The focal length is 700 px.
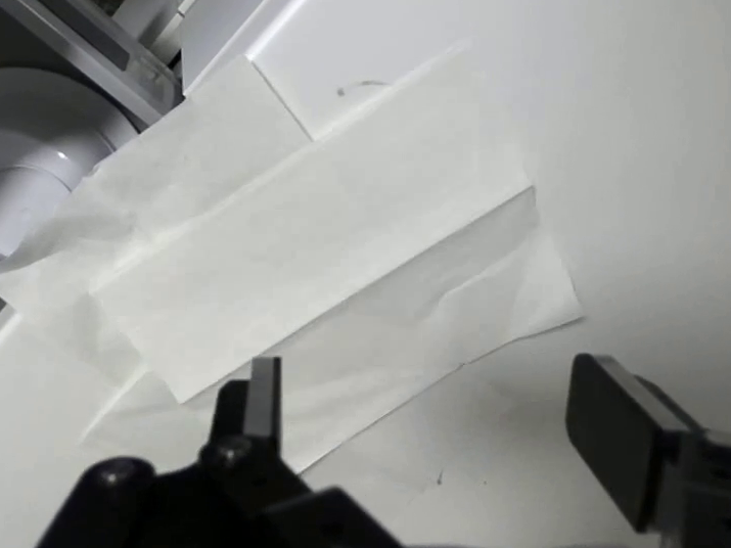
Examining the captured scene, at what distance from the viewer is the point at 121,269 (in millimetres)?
311

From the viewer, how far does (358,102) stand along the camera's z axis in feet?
0.980

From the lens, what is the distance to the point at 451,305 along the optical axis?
1.202ft

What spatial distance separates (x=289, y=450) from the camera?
15.52 inches

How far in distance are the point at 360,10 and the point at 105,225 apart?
138 mm

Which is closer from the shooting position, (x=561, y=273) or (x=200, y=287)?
(x=200, y=287)

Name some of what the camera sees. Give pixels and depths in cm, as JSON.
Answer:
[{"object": "white bowl", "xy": [2, 134], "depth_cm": 42.5}, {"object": "white counter", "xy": [720, 124], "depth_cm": 34.7}]

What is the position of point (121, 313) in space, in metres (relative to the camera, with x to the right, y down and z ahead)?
(-0.117, 0.019, 0.323)

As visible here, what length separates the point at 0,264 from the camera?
0.294 meters

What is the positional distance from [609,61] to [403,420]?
0.211 metres

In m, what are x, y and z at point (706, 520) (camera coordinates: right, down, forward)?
(0.044, 0.032, 0.094)

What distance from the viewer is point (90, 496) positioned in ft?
0.334

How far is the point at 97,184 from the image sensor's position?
0.284m

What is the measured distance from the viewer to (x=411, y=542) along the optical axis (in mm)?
463

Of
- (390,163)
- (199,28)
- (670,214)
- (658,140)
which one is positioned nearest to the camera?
(390,163)

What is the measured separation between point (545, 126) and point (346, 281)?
0.114 m

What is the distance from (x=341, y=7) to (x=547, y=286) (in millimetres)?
179

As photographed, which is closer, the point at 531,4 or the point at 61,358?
the point at 531,4
